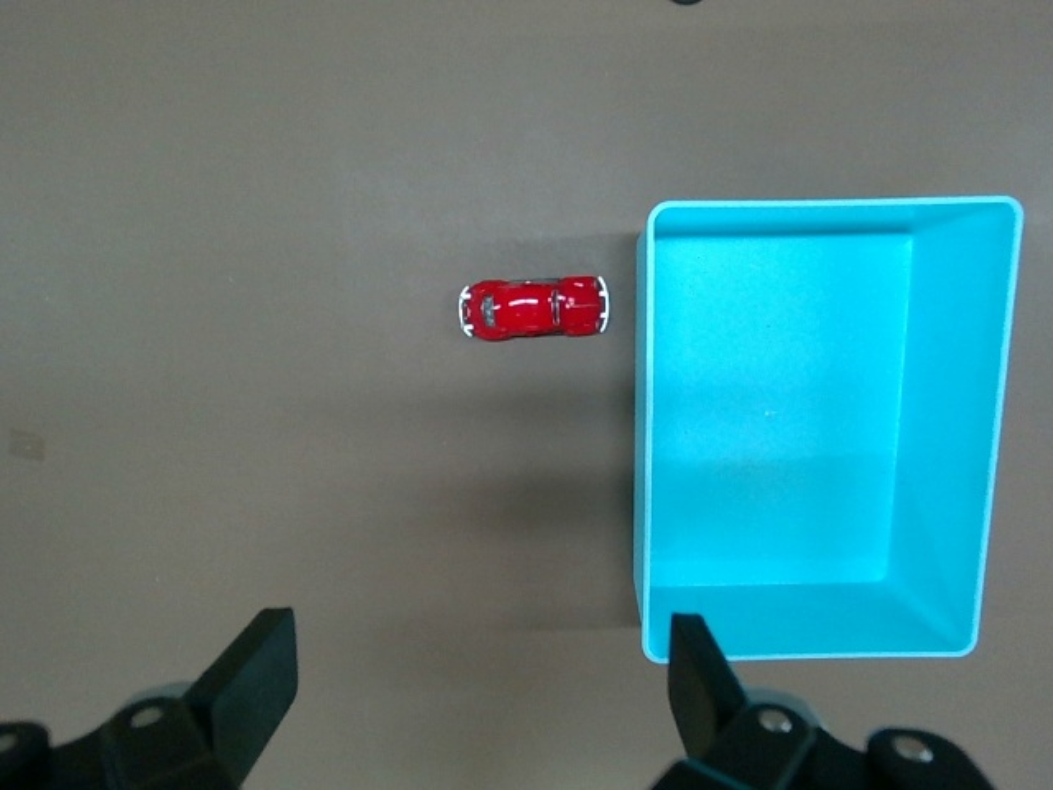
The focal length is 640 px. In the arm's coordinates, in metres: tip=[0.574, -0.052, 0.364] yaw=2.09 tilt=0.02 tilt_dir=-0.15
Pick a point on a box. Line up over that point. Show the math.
Box: at (774, 427)
Spot straight below the gripper: (518, 412)
Error right in the image ≈ 0.213 m
Error up in the image ≈ -0.015 m
Image right, in the arm's axes = (cos(yaw), sin(yaw)) = (cos(2.09), sin(2.09)) = (-0.496, 0.868)
Image up, in the arm's axes = (-sin(yaw), cos(yaw)) = (-0.868, -0.496)
Move = error right × image right + error up × image up = 0.213 × (-0.496, 0.868) + (-0.015) × (-0.868, -0.496) = (-0.093, 0.192) m
Goal = tip + move = (0.574, -0.052) + (-0.093, 0.192) = (0.481, 0.140) m
Distance to move = √((-0.093)² + 0.192²) = 0.213 m
Lined up to begin with (within 0.02 m)? 0.213 ≥ 0.02, so no
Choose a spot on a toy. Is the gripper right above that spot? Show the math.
Toy: at (532, 310)
Spot straight below the gripper: (518, 412)
Error right in the image ≈ 0.013 m
Error up in the image ≈ 0.083 m
Image right, in the arm's axes = (cos(yaw), sin(yaw)) = (cos(2.09), sin(2.09)) = (-0.496, 0.868)
Image up, in the arm's axes = (-sin(yaw), cos(yaw)) = (-0.868, -0.496)
Move = error right × image right + error up × image up = 0.013 × (-0.496, 0.868) + 0.083 × (-0.868, -0.496) = (-0.078, -0.030) m
Goal = tip + move = (0.574, -0.052) + (-0.078, -0.030) = (0.496, -0.082) m
Distance to move = √((-0.078)² + (-0.030)²) = 0.084 m
Lined up (within 0.02 m)? 0.084 ≥ 0.02, so no
